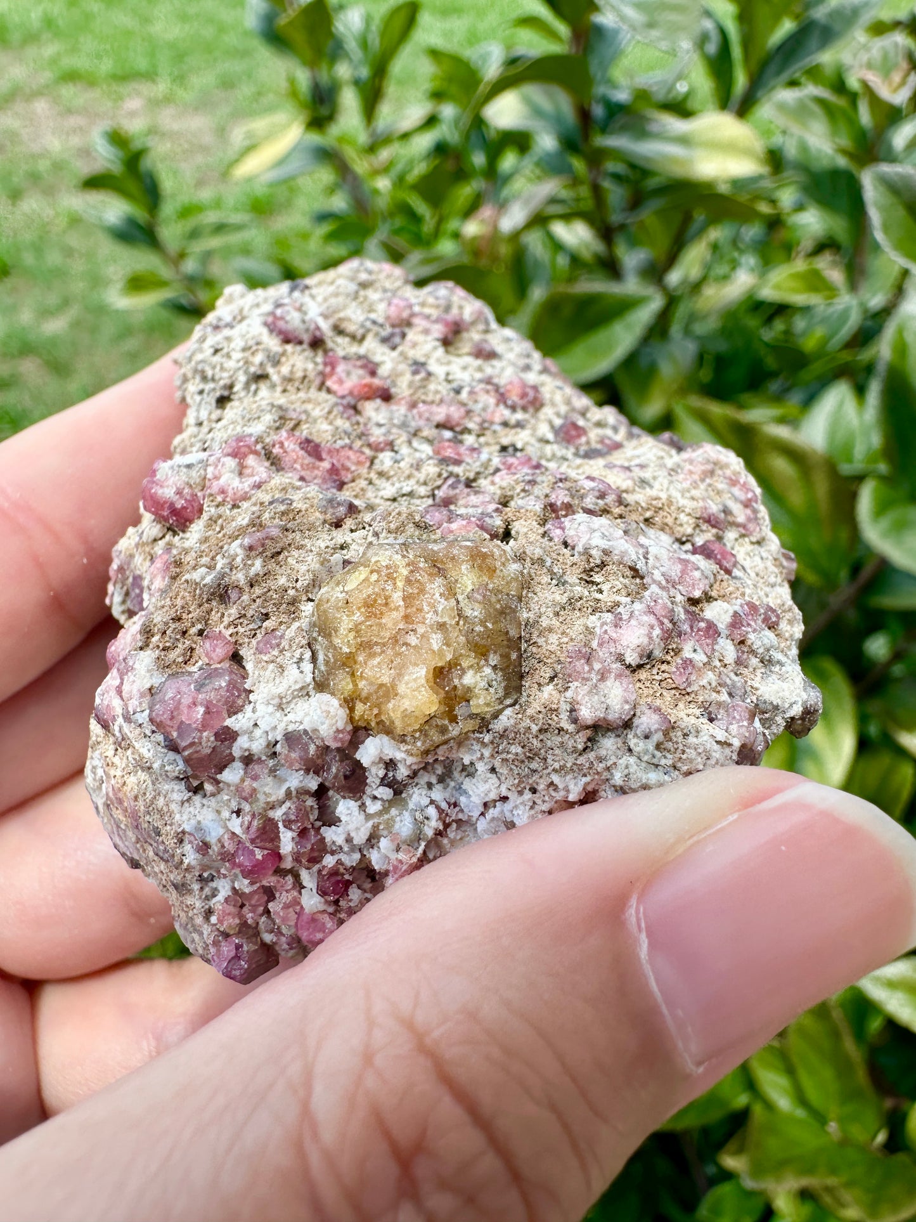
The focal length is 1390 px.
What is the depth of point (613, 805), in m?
0.106
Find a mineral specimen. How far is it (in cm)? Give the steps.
Position in the image: (411, 609)
Edge pixels: (93, 743), (747, 474)
Apparent span = √((747 − 93)² + (743 − 474)²) = 707 px
Real span ≈ 5.7 cm
Distance = focal length × real span ÷ apparent span = 1390 × 5.7 ÷ 707 = 11.2 cm
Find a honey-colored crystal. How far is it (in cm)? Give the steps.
Position in the image: (423, 639)
Edge pixels: (317, 686), (520, 593)
Apparent span = √((520 − 317)² + (686 − 593)²) = 223 px
Real span ≈ 1.7 cm
Distance = focal length × real span ÷ apparent span = 1390 × 1.7 ÷ 223 = 10.6 cm
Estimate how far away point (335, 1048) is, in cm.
10.3
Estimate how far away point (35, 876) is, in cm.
15.8
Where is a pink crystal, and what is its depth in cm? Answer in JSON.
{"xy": [200, 715], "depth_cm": 10.6}
